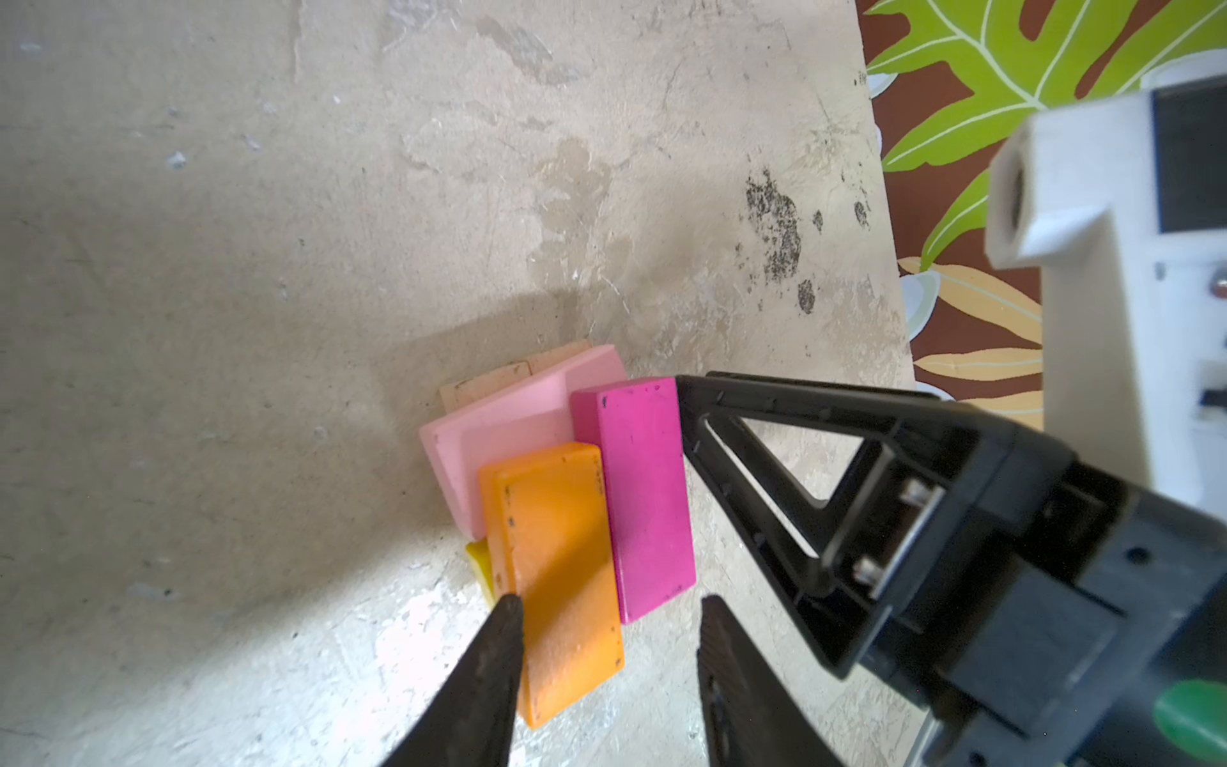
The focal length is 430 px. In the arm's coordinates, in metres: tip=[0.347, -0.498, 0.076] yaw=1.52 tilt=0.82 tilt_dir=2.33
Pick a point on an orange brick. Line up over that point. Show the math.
Orange brick: at (563, 576)
Where the gripper would land: (571, 604)
Gap right in the picture ≈ -0.002 m
Gap up in the picture ≈ 0.007 m
Picture right, in the arm's axes = (cos(yaw), sin(yaw)) = (cos(1.52), sin(1.52)) = (0.051, 0.999)
Picture up, in the arm's axes = (-sin(yaw), cos(yaw)) = (-0.999, 0.051)
Move = gap right × picture right + gap up × picture up = -0.002 × (0.051, 0.999) + 0.007 × (-0.999, 0.051) = (-0.007, -0.002) m
Target = tip + move = (0.347, -0.498) + (-0.007, -0.002) = (0.340, -0.500) m
Distance to move = √((-0.007)² + (-0.002)²) = 0.007 m
Lined up to begin with (within 0.02 m)? 0.007 < 0.02, so yes
